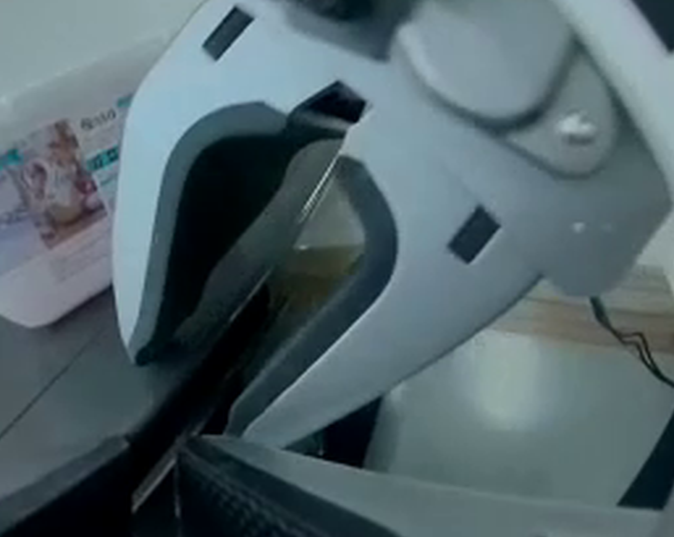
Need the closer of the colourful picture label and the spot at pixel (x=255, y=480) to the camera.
The spot at pixel (x=255, y=480).
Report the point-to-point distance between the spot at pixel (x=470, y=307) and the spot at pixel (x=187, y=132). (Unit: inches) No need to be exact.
Approx. 4 inches.
